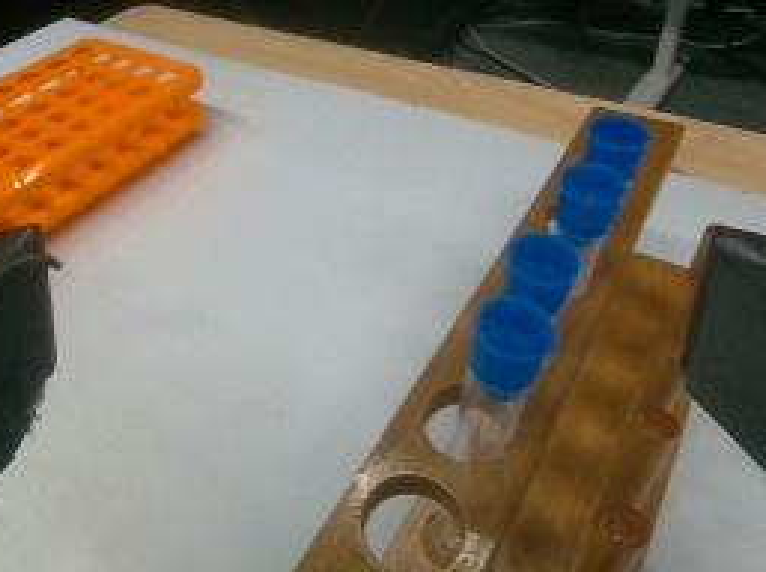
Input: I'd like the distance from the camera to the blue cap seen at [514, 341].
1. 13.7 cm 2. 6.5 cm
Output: 1. 13.7 cm
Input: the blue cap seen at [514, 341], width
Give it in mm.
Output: 15 mm
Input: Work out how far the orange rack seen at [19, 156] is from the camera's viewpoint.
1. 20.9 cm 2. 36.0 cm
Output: 2. 36.0 cm
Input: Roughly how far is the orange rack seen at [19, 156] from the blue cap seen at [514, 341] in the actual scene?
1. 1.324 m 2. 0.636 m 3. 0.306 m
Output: 3. 0.306 m
